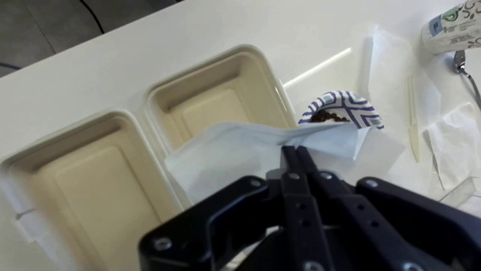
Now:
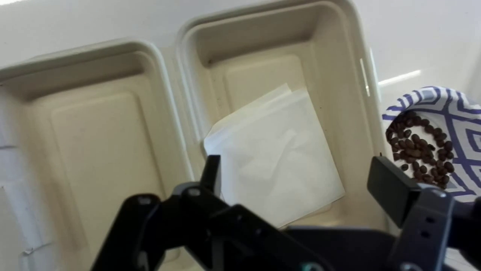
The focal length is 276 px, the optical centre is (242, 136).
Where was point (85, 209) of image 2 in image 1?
[98, 241]
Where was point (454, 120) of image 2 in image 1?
[351, 110]
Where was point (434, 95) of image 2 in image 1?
[332, 98]
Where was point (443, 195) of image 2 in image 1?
on the gripper
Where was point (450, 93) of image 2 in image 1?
[342, 94]
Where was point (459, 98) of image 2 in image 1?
[349, 96]
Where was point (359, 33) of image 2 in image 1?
[269, 70]
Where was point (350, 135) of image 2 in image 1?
hidden
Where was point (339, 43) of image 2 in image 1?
[258, 77]
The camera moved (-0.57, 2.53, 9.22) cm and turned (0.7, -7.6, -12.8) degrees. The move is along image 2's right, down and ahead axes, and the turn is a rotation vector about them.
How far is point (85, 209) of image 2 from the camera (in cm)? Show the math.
Same point in image 1: (98, 241)
Lens distortion: small
Corrected for the turn = (98, 241) rotated by (-0.7, 7.6, 12.8) degrees = (123, 210)
Disparity in x = 123 - 85 = 38 px
Pixels from centre = 123 - 242 = -119 px
Depth = (focal length * move right - pixels from centre * move ahead) / disparity = (276 * (-0.57) - (-119) * 9.22) / 38 = (-157.32 - (-1097.18)) / 38 = 939.86 / 38 = 24.7 cm
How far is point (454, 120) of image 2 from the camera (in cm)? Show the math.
Same point in image 1: (351, 110)
Lens distortion: small
Corrected for the turn = (351, 110) rotated by (-0.7, 7.6, 12.8) degrees = (399, 142)
Disparity in x = 399 - 454 = -55 px
Pixels from centre = 399 - 242 = 157 px
Depth = (focal length * move right - pixels from centre * move ahead) / disparity = (276 * (-0.57) - 157 * 9.22) / (-55) = (-157.32 - 1447.54) / (-55) = -1604.86 / (-55) = 29.2 cm
